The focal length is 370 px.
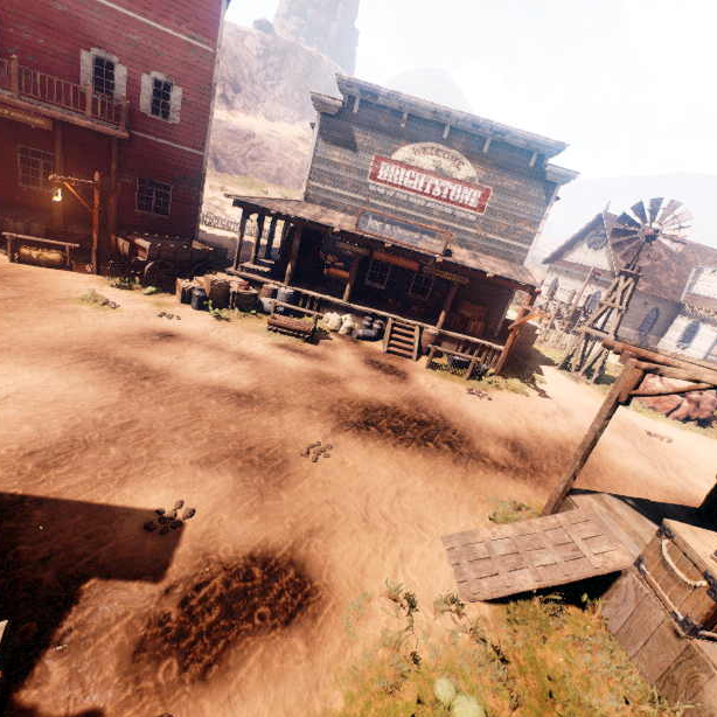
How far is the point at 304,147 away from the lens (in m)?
56.9

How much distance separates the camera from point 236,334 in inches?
460

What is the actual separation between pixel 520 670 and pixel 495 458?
4.92 metres

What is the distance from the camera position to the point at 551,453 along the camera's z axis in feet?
33.0

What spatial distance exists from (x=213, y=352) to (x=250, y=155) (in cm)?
4921

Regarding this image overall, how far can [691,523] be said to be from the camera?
6792mm

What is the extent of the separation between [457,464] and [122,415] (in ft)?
22.3

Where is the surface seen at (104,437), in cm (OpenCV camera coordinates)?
(-418, 129, 617)

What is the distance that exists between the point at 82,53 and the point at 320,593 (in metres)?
20.0

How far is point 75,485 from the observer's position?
17.1 feet

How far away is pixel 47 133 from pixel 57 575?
58.6 ft

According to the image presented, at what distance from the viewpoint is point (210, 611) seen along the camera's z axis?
420cm

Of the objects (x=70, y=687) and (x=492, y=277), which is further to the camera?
(x=492, y=277)

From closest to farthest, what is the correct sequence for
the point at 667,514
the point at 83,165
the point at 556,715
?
the point at 556,715 < the point at 667,514 < the point at 83,165

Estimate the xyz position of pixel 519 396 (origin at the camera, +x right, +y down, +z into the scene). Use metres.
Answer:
(5.83, 1.37, 13.58)

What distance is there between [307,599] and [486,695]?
2.22 meters

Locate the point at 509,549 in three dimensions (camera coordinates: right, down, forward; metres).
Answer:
(2.33, 2.94, 5.79)

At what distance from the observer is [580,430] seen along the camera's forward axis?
12.2 meters

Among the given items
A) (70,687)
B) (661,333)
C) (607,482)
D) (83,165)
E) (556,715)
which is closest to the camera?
(70,687)

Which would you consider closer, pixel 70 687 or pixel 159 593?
pixel 70 687

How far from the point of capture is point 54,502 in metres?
4.88

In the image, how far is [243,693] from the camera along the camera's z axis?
361cm

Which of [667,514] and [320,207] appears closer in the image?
[667,514]
